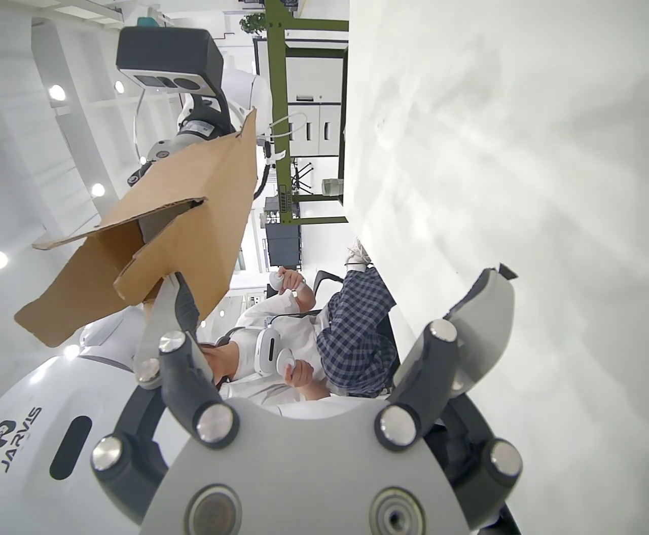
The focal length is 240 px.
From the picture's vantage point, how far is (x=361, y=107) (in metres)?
0.44

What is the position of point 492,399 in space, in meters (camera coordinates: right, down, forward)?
(0.155, 0.126, 0.207)

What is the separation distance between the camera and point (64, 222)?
338.6 cm

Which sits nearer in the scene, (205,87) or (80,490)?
(205,87)

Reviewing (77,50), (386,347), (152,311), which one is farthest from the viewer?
(77,50)

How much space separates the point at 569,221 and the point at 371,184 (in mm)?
342

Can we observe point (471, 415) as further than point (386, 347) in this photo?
No

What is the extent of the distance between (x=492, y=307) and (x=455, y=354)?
0.96 inches

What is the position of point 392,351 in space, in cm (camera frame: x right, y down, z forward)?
(20.3, 25.4, 67.0)

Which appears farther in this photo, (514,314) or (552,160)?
(514,314)

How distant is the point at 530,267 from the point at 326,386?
717 millimetres

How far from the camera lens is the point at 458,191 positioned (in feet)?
0.73

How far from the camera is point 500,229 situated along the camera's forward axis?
0.18 metres

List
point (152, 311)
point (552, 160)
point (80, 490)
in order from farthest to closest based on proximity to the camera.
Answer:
point (80, 490) → point (552, 160) → point (152, 311)

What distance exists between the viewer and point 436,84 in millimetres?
231

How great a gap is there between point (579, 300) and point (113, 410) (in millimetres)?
488

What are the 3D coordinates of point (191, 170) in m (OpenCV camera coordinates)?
(-0.084, -0.059, 0.154)

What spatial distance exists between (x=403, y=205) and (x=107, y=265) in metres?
0.33

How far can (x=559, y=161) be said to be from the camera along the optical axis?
13.1 cm

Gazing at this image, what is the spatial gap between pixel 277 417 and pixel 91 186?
5.61 metres

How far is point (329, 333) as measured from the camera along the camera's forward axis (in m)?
0.66

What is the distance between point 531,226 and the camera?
15.6 centimetres

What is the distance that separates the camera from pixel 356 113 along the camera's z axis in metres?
0.48
